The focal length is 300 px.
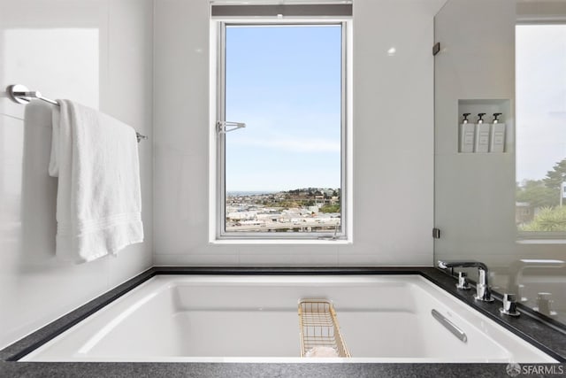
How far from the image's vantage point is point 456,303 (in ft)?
4.03

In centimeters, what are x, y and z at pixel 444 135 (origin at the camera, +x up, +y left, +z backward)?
(28, -85, -156)

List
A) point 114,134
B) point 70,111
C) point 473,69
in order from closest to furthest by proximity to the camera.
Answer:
point 70,111 → point 114,134 → point 473,69

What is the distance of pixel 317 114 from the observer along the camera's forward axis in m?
1.84

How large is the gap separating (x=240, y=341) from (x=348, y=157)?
1139 millimetres

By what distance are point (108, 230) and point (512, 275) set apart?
1474 mm

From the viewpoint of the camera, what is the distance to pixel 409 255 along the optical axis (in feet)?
5.43

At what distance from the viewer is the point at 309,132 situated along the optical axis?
72.7 inches

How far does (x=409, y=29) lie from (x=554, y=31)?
83cm

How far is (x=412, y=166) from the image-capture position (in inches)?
65.2

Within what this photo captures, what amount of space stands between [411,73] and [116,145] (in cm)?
153

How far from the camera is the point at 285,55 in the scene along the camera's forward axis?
185cm

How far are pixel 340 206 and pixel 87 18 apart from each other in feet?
5.00

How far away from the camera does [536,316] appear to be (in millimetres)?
992

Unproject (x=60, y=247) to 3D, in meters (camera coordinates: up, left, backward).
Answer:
(-0.17, 0.66, -0.88)

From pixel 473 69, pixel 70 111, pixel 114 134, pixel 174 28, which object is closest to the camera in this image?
pixel 70 111

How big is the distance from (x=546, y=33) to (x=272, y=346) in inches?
63.9

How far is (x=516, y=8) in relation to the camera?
3.58 ft

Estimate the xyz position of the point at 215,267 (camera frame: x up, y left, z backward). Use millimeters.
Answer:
(-438, 377, -1647)

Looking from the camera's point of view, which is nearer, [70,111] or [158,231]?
[70,111]

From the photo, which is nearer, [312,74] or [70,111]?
[70,111]

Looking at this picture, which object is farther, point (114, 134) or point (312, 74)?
point (312, 74)

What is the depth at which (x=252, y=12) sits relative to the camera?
66.4 inches
